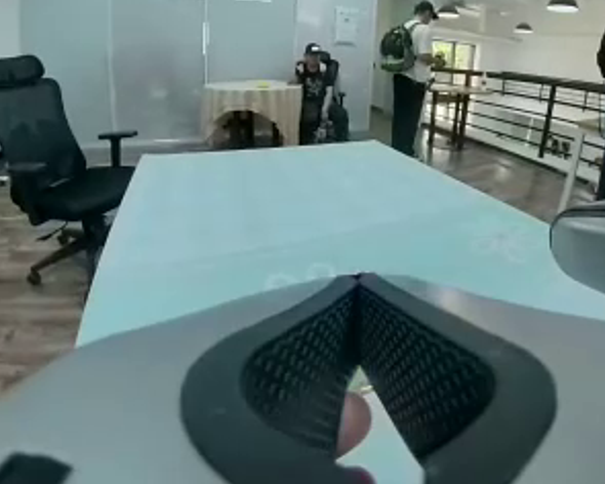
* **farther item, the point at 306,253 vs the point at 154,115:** The point at 154,115.
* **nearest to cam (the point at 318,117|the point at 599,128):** The point at 599,128.
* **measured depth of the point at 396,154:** 0.9 metres.
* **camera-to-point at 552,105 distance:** 2.4 metres.
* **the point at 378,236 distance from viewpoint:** 0.5 metres.
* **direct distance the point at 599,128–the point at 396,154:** 1.6 metres.
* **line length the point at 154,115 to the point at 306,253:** 3.3 metres.
